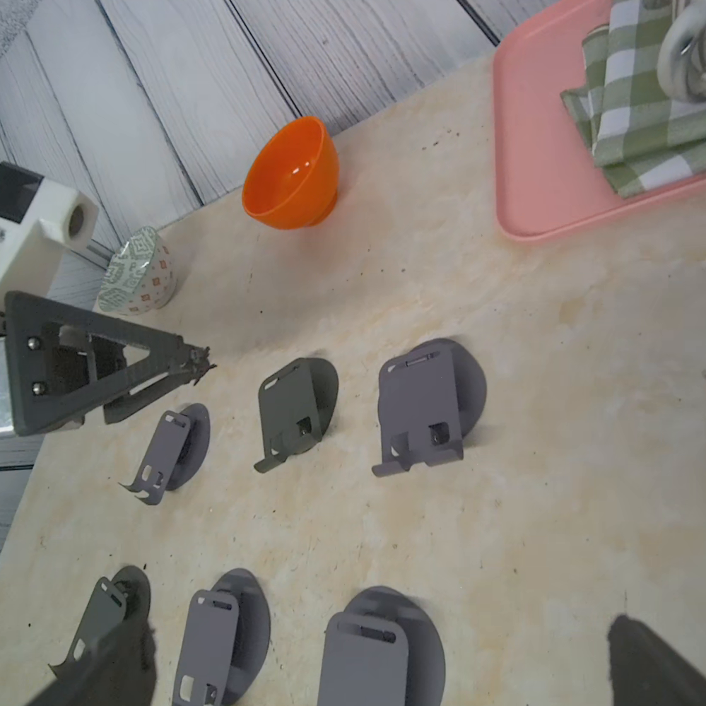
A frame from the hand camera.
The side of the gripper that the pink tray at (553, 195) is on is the right.
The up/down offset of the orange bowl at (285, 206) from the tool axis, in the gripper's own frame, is 0.011 m up.
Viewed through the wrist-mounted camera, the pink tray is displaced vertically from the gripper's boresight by 0.036 m up.
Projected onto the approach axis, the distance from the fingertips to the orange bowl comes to 0.392 m.
